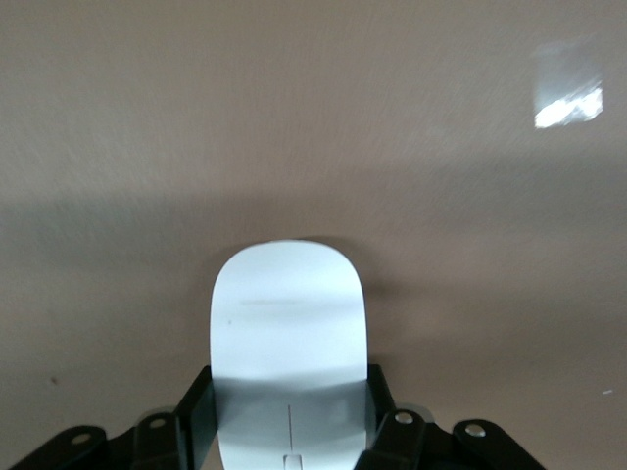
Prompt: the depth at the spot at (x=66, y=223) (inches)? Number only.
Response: 6.0

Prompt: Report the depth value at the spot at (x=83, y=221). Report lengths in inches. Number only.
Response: 6.0

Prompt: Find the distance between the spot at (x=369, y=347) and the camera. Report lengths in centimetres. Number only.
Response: 16.0

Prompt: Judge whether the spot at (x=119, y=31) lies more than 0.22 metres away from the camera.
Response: nope

